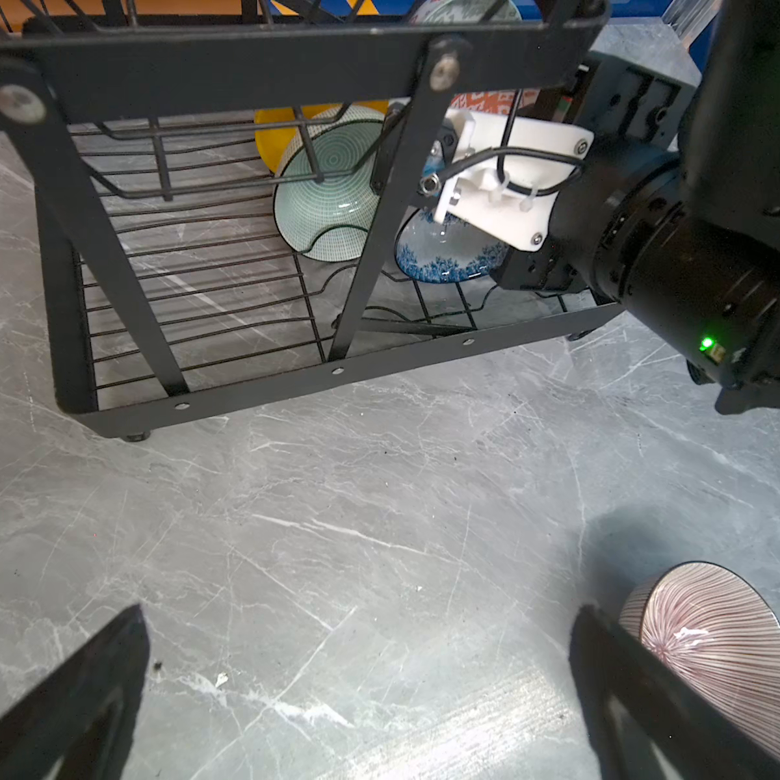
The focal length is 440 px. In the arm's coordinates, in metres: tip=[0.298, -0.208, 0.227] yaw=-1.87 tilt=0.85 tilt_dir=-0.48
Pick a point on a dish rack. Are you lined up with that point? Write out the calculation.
Dish rack: pixel (335, 371)
Going straight down, the gripper lands at: (292, 585)
Gap right in the picture ≈ 0.016 m
Gap up in the picture ≈ 0.121 m
Picture right, in the arm's axes = (cos(yaw), sin(yaw)) = (cos(-1.87), sin(-1.87)) = (-0.295, -0.956)
Picture up, in the arm's axes = (-sin(yaw), cos(yaw)) = (0.956, -0.295)
Move = gap right × picture right + gap up × picture up = 0.016 × (-0.295, -0.956) + 0.121 × (0.956, -0.295) = (0.111, -0.051) m
Goal = tip + move = (0.298, -0.208) + (0.111, -0.051) = (0.409, -0.259) m
Length of the move = √(0.111² + (-0.051)²) = 0.122 m
Lined up (within 0.02 m)? 0.122 ≥ 0.02, so no
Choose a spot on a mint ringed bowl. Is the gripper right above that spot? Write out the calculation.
Mint ringed bowl: pixel (328, 195)
Going straight down, the gripper lands at: (292, 585)
Gap right in the picture ≈ 0.010 m
Gap up in the picture ≈ 0.268 m
Picture right, in the arm's axes = (cos(yaw), sin(yaw)) = (cos(-1.87), sin(-1.87)) = (-0.295, -0.956)
Picture up, in the arm's axes = (-sin(yaw), cos(yaw)) = (0.956, -0.295)
Move = gap right × picture right + gap up × picture up = 0.010 × (-0.295, -0.956) + 0.268 × (0.956, -0.295) = (0.253, -0.089) m
Goal = tip + move = (0.298, -0.208) + (0.253, -0.089) = (0.551, -0.297) m
Length of the move = √(0.253² + (-0.089)²) = 0.268 m
Lined up (within 0.02 m)? 0.268 ≥ 0.02, so no
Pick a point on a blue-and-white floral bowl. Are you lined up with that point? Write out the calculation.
Blue-and-white floral bowl: pixel (444, 264)
Going straight down, the gripper lands at: (292, 585)
Gap right in the picture ≈ 0.103 m
Gap up in the picture ≈ 0.218 m
Picture right, in the arm's axes = (cos(yaw), sin(yaw)) = (cos(-1.87), sin(-1.87)) = (-0.295, -0.956)
Picture up, in the arm's axes = (-sin(yaw), cos(yaw)) = (0.956, -0.295)
Move = gap right × picture right + gap up × picture up = 0.103 × (-0.295, -0.956) + 0.218 × (0.956, -0.295) = (0.178, -0.163) m
Goal = tip + move = (0.298, -0.208) + (0.178, -0.163) = (0.476, -0.371) m
Length of the move = √(0.178² + (-0.163)²) = 0.241 m
Lined up (within 0.02 m)? 0.241 ≥ 0.02, so no
